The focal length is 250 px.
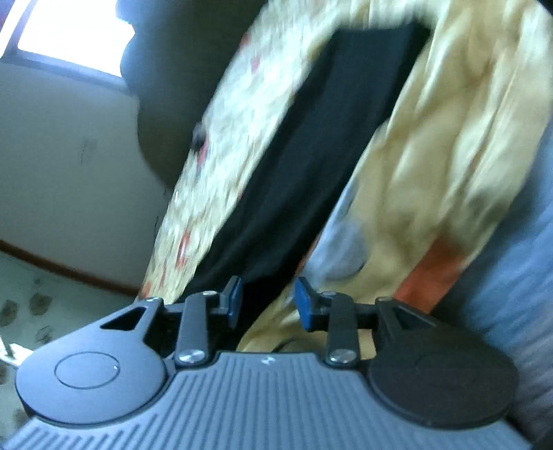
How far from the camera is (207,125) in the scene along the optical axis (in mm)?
873

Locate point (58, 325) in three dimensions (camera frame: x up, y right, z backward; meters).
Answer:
(-0.590, -1.158, -0.978)

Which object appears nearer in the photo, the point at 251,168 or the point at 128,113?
the point at 251,168

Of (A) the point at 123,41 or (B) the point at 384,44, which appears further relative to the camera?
(A) the point at 123,41

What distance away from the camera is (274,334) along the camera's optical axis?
0.617ft

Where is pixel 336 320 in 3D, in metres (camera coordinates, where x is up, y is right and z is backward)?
(-0.032, 0.022, -0.074)

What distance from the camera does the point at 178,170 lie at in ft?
4.221

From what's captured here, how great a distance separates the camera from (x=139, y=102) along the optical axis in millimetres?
1090

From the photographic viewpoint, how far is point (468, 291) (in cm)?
11.3

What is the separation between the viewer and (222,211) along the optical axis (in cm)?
40.5

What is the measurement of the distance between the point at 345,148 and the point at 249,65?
57.3cm

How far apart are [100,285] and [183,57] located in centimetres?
146.5

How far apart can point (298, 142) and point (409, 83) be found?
127 mm

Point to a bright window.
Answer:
(76, 35)

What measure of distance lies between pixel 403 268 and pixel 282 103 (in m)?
0.266

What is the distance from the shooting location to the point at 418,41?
0.133 metres

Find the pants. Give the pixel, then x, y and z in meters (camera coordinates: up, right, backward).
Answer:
(332, 138), at (0.066, 0.053, -0.201)

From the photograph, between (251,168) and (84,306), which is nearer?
(251,168)

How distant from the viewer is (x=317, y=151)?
21.2 centimetres
